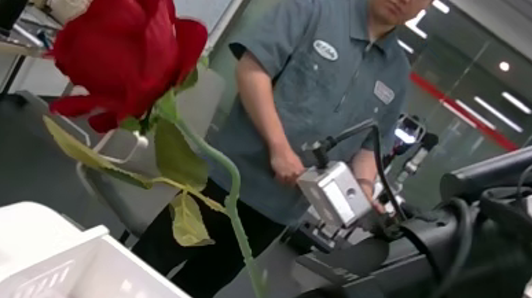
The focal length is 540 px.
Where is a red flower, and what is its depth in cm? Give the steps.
Location: (124, 52)
Endpoints: (59, 113), (173, 5)
Size in pixels = √((173 − 59)² + (113 − 5)²) = 157 px
Real size ≈ 8.3 cm
Depth = focal length × real size / size in pixels = 540 × 8.3 / 157 = 28.5 cm
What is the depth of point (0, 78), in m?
3.17
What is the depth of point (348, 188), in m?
0.35
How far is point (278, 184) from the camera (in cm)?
149.0
